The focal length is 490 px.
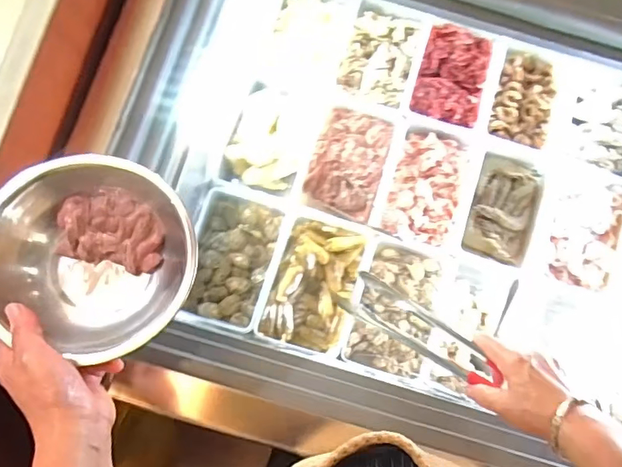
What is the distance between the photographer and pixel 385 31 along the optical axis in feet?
2.695

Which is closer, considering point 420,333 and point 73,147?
point 73,147

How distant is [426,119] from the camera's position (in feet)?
2.442

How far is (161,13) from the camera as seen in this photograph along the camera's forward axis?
0.569 meters

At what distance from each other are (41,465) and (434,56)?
0.731 meters

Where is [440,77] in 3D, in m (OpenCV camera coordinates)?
(0.213, -0.252, 0.789)

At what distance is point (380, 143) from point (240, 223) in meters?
0.252

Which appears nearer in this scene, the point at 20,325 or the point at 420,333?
the point at 20,325

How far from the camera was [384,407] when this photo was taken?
19.88 inches

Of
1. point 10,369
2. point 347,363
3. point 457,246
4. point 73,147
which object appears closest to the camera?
point 10,369

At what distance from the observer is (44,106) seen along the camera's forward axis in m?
0.498

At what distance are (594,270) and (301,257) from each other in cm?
44.2

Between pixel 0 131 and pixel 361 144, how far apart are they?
0.475m

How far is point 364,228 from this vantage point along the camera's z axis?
70.9 cm

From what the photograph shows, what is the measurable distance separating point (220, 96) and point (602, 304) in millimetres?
675

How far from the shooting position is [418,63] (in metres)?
0.771

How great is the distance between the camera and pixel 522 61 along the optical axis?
0.805 m

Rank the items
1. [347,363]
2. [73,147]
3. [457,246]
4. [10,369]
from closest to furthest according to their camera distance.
[10,369] → [73,147] → [347,363] → [457,246]

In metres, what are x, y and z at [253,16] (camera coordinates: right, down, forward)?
(-0.088, -0.347, 0.815)

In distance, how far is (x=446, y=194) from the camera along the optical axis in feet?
2.399

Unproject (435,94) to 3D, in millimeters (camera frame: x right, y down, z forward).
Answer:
(198, -217, 764)

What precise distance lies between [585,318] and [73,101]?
0.754 m

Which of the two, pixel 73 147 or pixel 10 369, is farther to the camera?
pixel 73 147
